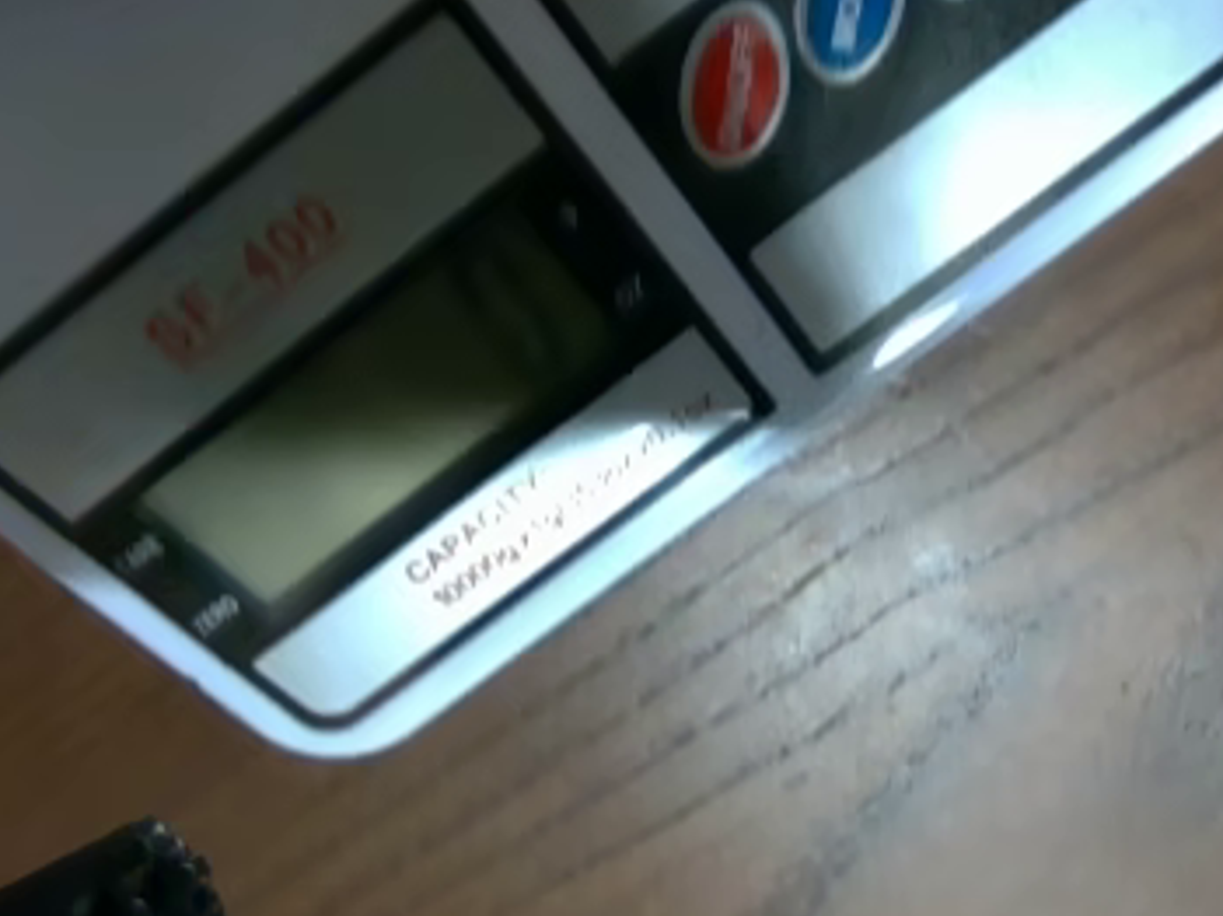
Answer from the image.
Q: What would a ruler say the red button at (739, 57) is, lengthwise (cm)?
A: 1.5
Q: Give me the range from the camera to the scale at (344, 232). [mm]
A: 113
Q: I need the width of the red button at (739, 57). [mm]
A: 10
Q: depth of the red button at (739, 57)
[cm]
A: 11.3
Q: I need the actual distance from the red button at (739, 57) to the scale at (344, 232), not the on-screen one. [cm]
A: 4.3
